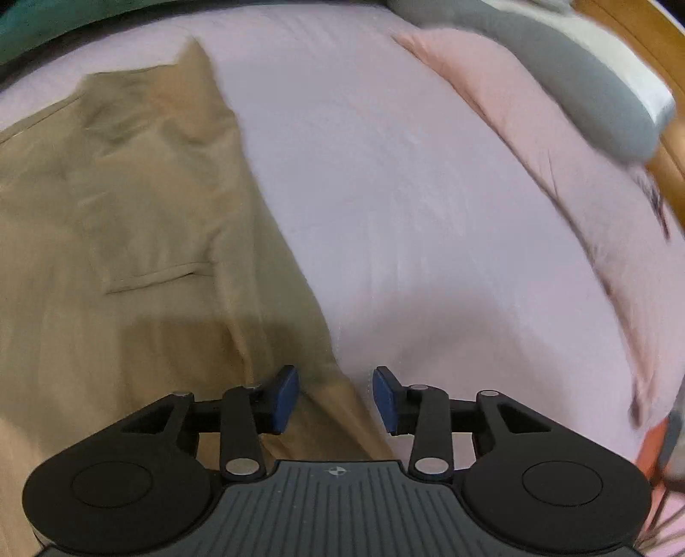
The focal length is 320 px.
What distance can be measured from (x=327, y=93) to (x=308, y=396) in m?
0.280

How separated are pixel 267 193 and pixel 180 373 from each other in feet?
0.430

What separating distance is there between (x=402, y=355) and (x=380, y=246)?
76 millimetres

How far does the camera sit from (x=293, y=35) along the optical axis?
0.318m

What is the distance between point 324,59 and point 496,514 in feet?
1.380

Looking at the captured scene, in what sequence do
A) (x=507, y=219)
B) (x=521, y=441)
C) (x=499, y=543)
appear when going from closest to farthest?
(x=499, y=543) < (x=521, y=441) < (x=507, y=219)

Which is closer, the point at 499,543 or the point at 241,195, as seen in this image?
the point at 499,543

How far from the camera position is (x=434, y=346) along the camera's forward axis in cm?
20.4

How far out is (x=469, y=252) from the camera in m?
0.243

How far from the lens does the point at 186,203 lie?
18.3cm

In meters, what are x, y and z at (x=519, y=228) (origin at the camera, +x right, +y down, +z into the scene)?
(0.177, -0.070, 0.279)

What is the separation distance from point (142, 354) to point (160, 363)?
0.011m

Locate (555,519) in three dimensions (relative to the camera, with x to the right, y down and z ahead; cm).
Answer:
(4.0, 4.1, 3.8)

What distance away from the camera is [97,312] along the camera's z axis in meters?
0.141

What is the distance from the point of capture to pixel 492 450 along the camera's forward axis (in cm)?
6.3

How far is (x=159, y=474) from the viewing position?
2.08 inches

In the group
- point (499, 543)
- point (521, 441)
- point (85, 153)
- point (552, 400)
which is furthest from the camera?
point (552, 400)

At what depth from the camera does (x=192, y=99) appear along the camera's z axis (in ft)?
0.701

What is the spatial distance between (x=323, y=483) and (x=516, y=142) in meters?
0.446

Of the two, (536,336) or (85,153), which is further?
(536,336)

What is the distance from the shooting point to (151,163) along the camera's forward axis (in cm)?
18.5

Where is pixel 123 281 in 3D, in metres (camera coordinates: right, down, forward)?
(-0.124, -0.010, 0.152)

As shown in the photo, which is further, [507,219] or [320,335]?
[507,219]
